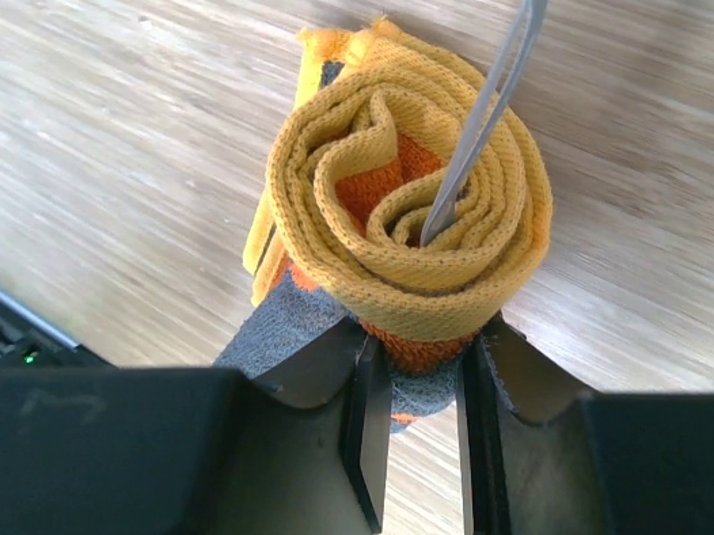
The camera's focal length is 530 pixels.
What is the lateral distance, with direction, from the gripper tips to the yellow towel located at 403,94?
The left/right gap between the gripper fingers and the yellow towel located at 403,94 measures 4 mm left.
Along the line the hand is pointing, how far ahead of the fingertips does the yellow towel located at 403,94 lie?
In the pointing direction, the distance still to close between the jaws and the yellow towel located at 403,94 is 16 mm.
